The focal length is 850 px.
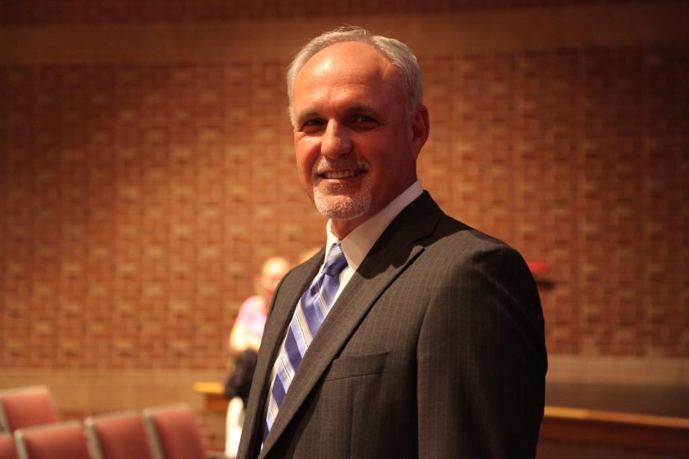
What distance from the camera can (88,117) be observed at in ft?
26.9

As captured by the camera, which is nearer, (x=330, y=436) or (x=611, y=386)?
(x=330, y=436)

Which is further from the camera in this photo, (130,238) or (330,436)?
(130,238)

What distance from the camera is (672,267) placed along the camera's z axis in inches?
285

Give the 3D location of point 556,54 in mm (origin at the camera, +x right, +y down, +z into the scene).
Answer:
(1884, -1550, 7504)

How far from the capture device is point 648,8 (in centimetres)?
737

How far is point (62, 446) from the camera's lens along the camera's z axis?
381cm

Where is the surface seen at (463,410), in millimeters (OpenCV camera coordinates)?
(200, 304, 1423)

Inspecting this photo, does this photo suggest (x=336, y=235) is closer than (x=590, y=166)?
Yes

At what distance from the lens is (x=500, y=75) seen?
24.9ft

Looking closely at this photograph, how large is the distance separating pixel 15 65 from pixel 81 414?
348 centimetres

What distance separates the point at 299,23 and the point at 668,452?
513 cm

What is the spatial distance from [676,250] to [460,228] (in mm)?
6174

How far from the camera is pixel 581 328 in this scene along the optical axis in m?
7.31

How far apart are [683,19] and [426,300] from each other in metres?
6.75

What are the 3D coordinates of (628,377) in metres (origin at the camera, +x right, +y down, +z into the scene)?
(2.40, 1.26, 7.16)

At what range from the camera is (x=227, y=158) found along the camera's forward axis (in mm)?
8008

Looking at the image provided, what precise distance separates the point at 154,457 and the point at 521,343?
3.29 metres

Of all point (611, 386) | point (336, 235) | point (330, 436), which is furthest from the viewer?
point (611, 386)

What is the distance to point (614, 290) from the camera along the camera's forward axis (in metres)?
7.28

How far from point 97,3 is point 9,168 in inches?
72.5

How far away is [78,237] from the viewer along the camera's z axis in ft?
26.8

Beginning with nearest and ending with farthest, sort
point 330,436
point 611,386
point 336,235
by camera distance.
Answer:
point 330,436, point 336,235, point 611,386
